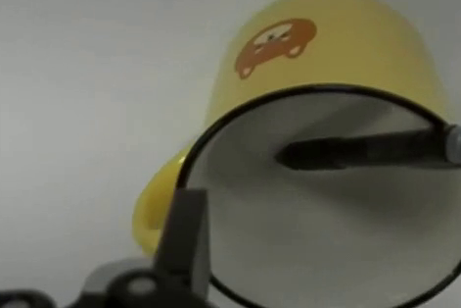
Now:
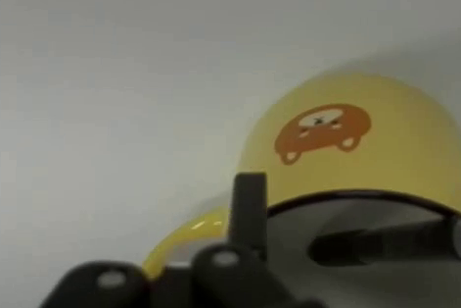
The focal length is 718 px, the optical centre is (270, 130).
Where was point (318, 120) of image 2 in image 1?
[270, 36]
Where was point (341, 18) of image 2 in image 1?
out of view
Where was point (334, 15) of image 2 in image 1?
out of view
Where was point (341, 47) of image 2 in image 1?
out of view
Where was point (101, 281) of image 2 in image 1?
on the gripper
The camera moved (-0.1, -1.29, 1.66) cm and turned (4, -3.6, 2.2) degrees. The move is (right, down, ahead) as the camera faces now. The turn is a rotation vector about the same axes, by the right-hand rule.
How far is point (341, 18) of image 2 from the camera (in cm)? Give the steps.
Same point in image 1: out of view, so can't triangulate
Depth ≈ 24.4 cm
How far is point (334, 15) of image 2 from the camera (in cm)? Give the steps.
Same point in image 1: out of view, so can't triangulate
Depth ≈ 24.4 cm
